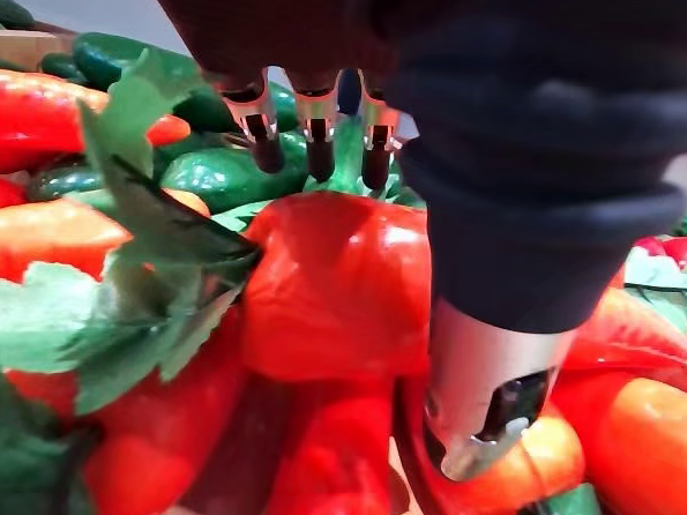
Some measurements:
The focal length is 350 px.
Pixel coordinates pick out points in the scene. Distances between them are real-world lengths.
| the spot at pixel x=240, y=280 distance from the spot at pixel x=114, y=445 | 4 cm. |
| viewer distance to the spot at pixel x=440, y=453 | 9 cm. |
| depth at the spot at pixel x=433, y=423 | 9 cm. |
